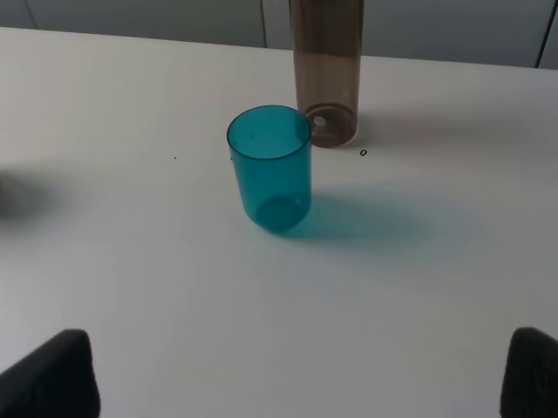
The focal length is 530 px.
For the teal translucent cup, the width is 6.2 centimetres.
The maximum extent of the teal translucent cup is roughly 10.8 centimetres.
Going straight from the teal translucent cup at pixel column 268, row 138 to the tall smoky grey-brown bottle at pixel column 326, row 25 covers 10.1 centimetres.
